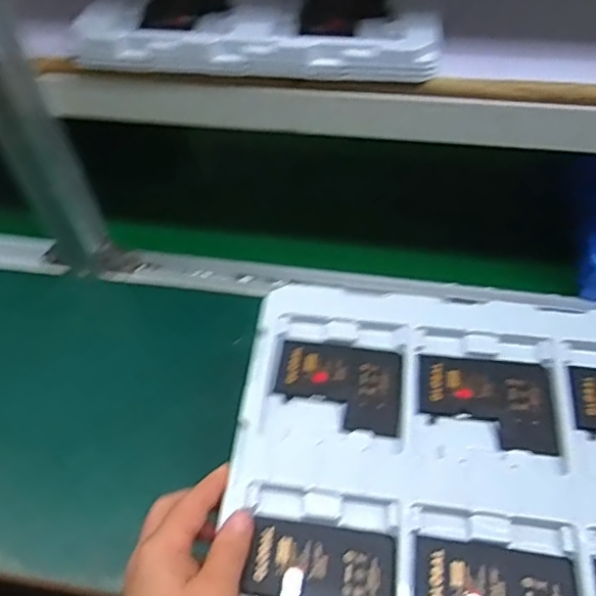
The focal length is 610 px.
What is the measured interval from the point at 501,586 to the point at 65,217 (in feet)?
1.601

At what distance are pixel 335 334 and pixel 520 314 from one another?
0.843ft

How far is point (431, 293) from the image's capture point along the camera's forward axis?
0.649m

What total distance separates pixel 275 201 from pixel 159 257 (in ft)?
0.472

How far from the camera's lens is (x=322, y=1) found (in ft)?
1.684

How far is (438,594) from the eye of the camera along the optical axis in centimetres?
35.1

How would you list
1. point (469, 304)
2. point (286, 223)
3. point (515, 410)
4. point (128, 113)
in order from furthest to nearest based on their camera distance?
point (286, 223) > point (469, 304) > point (128, 113) > point (515, 410)

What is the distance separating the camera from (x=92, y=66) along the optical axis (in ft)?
1.600

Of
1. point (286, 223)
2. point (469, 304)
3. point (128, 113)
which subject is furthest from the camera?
point (286, 223)

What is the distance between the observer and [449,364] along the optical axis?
0.446 metres

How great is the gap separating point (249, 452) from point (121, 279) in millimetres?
329

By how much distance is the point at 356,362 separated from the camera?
45.1 centimetres

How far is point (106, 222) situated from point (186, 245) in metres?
0.091

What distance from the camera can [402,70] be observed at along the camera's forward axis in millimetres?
460

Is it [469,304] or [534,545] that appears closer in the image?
[534,545]

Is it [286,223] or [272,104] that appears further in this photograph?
[286,223]

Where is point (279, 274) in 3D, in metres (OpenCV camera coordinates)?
(-0.021, -0.024, 0.656)

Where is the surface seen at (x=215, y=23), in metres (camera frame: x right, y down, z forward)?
(-0.068, -0.220, 0.493)

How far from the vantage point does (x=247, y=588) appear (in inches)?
13.97

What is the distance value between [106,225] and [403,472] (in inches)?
16.55

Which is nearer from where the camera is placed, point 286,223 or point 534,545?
point 534,545

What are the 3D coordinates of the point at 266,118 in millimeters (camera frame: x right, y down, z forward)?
(-28, -151, 517)

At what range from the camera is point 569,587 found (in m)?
0.354
